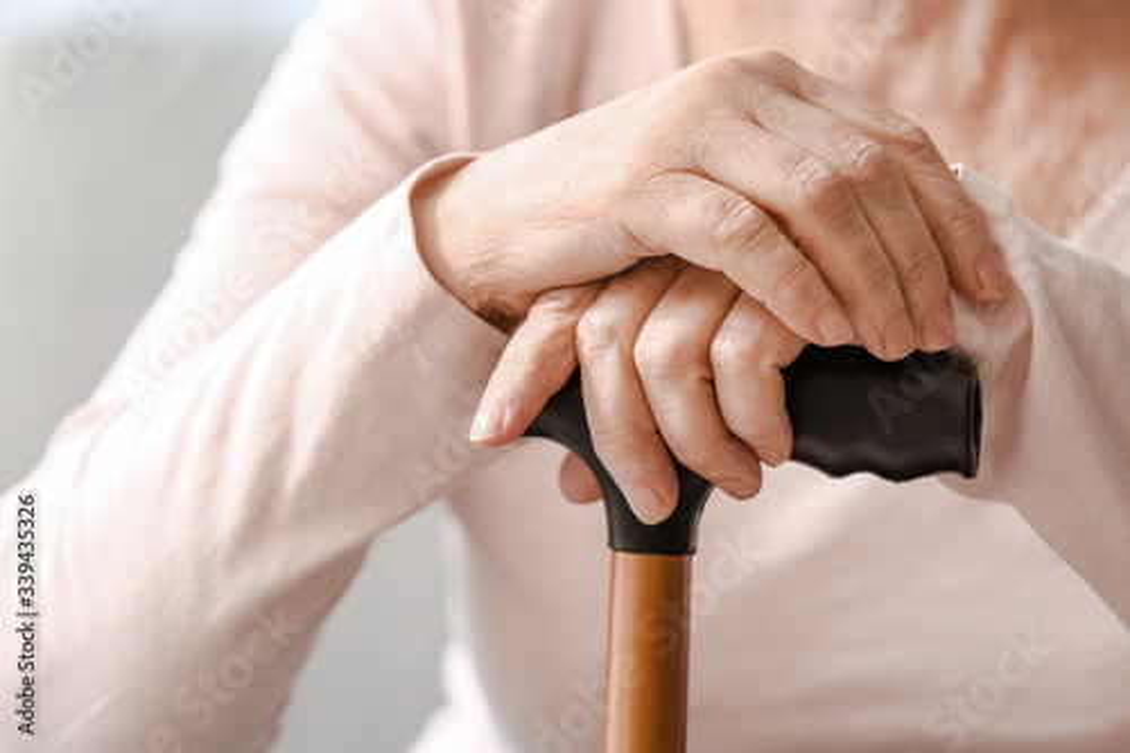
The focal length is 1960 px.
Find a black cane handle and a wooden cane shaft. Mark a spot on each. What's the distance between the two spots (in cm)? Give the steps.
Black cane handle: pixel (823, 433), depth ≈ 52.6 cm
Wooden cane shaft: pixel (647, 654), depth ≈ 53.6 cm
Gap in the image plane ≈ 7.7 cm
Depth gap = 53.6 - 52.6 = 1.0 cm
Total distance = √(gap in the image plane² + depth gap²) = √(7.7² + 1.0²) = 7.8 cm
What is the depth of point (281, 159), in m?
0.76
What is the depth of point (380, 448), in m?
0.60
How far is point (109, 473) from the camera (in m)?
0.66
